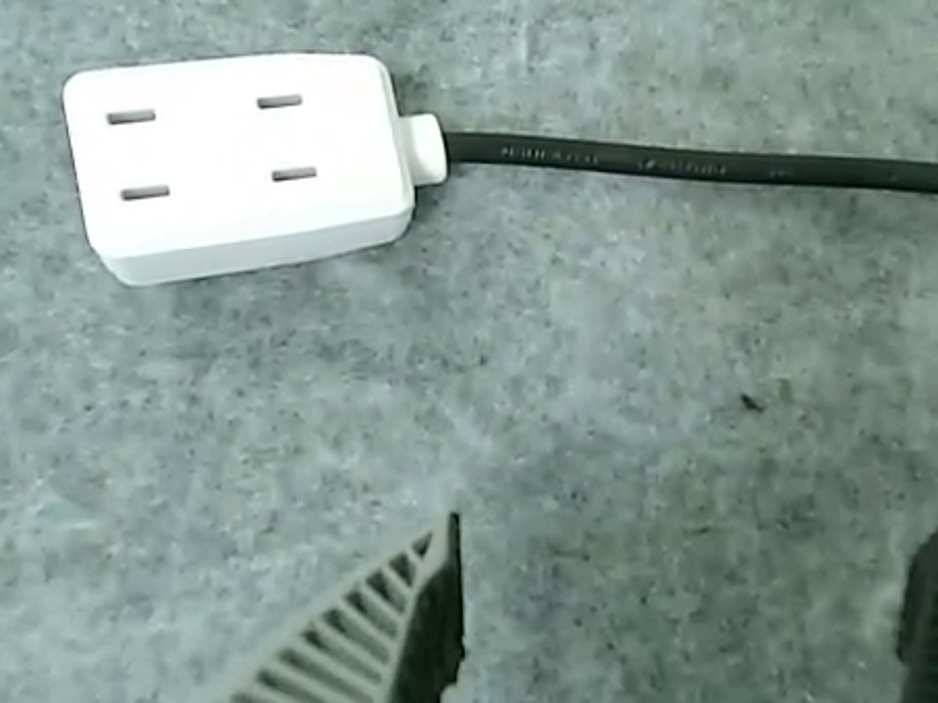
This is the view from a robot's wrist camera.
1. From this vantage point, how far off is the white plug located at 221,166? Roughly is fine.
Roughly 14 cm.
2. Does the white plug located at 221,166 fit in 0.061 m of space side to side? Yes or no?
Yes.
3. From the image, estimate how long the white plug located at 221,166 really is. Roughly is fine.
Roughly 6 cm.
